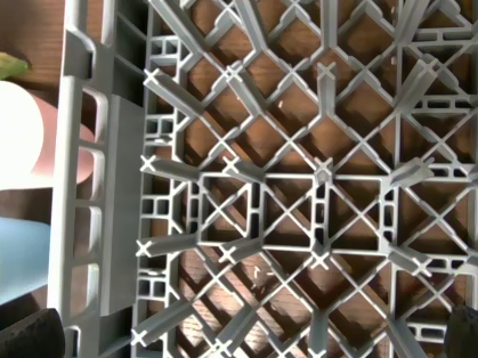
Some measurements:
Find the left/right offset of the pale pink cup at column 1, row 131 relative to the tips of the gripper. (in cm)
17.9 cm left.

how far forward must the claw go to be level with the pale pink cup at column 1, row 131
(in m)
0.180 m.

